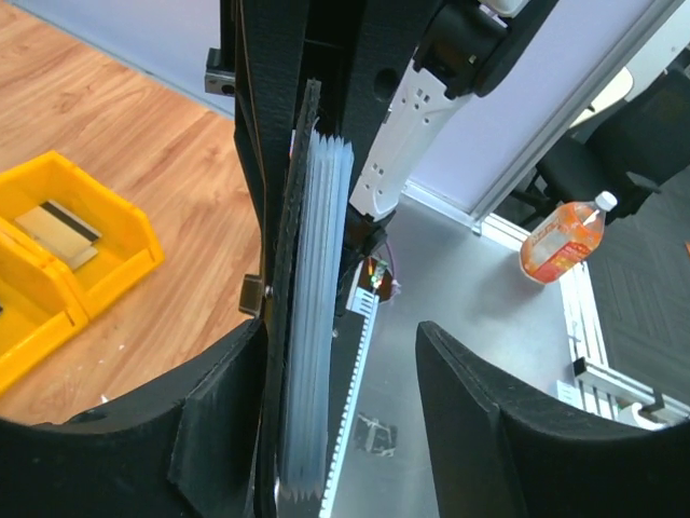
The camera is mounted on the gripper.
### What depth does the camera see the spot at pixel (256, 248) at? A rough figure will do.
27 in.

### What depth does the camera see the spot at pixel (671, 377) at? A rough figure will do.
94 in.

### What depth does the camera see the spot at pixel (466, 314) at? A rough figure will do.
31 in.

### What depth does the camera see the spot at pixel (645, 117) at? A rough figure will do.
95 in.

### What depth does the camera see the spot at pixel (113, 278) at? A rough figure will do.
21 in.

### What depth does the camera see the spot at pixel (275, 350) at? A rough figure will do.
4 in.

